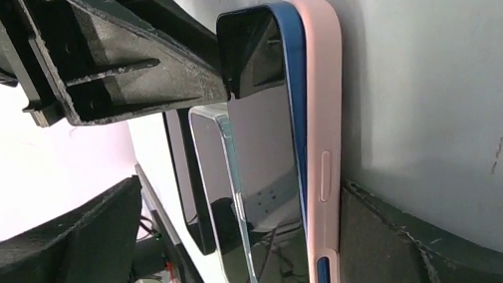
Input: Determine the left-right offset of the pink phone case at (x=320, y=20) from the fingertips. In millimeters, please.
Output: 25 millimetres to the right
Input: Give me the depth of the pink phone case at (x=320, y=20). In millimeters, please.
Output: 116 millimetres
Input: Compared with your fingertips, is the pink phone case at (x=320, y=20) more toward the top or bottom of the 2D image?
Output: top
